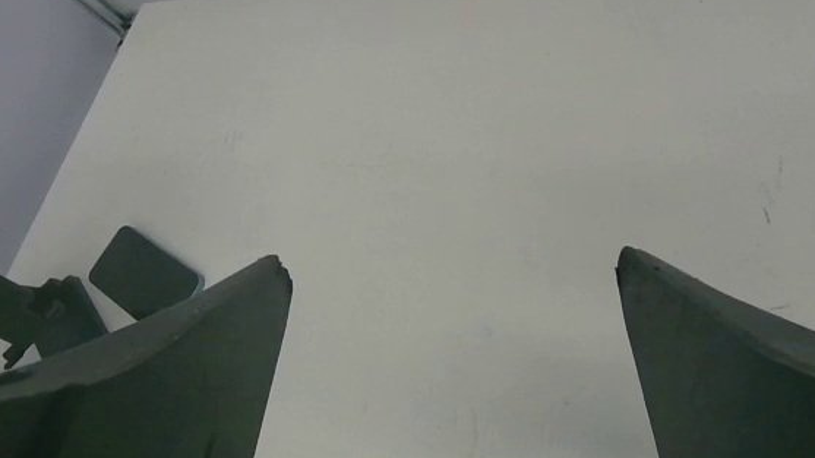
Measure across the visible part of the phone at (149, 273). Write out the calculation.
Actual size ≈ 6.9 cm
Endpoints: (125, 309), (165, 251)
Size in the image = √((165 − 125)² + (309 − 251)²) = 70 px
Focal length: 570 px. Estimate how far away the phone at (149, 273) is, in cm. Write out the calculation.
Distance = focal length × actual size / size in the image = 570 × 6.9 / 70 = 56.2 cm
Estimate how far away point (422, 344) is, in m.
0.46
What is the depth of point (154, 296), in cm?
57.2
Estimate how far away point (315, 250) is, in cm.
53.8
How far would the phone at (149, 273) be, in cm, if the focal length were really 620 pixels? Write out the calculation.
Distance = focal length × actual size / size in the image = 620 × 6.9 / 70 = 61.1 cm
